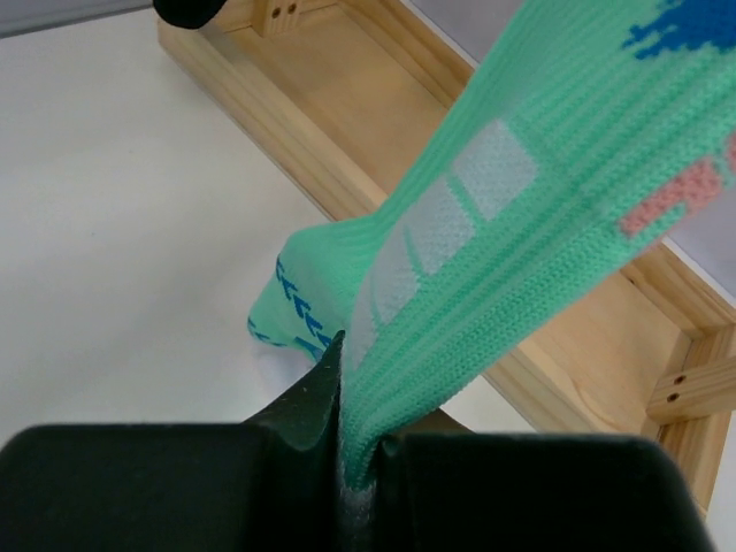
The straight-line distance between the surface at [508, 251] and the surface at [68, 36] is 17.6 inches.
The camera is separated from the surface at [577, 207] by 2.5 inches.
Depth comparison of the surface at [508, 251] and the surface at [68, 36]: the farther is the surface at [68, 36].
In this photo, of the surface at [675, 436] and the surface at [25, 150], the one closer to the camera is the surface at [25, 150].
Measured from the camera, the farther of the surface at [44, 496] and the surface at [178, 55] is the surface at [178, 55].
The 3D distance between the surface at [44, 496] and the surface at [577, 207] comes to 2.6 inches.
